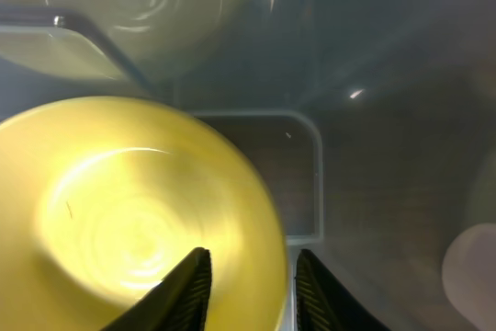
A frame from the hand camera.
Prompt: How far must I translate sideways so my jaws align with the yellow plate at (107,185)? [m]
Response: 0.065 left

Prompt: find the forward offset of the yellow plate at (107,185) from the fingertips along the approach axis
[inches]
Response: 1.8

